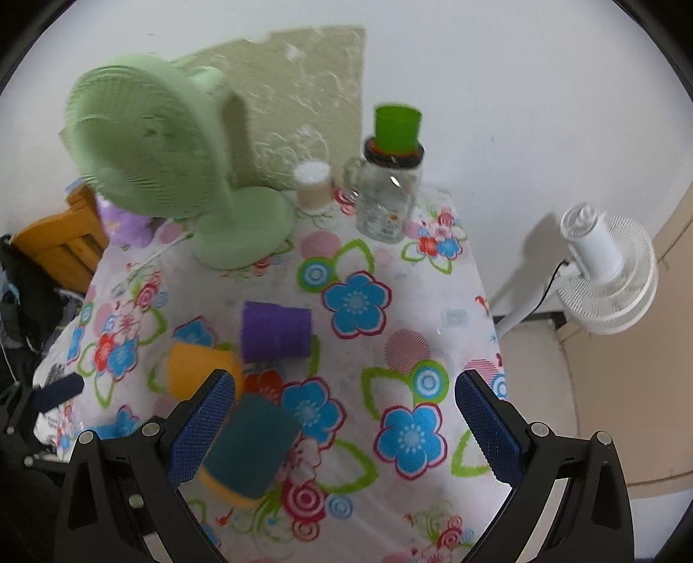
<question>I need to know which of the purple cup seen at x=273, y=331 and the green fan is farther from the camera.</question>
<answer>purple cup</answer>
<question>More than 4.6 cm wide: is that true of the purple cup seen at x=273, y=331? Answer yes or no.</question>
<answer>Yes</answer>
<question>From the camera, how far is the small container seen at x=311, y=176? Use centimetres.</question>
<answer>35.5</answer>
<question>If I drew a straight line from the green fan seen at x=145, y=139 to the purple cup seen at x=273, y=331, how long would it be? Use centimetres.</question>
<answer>21.1</answer>
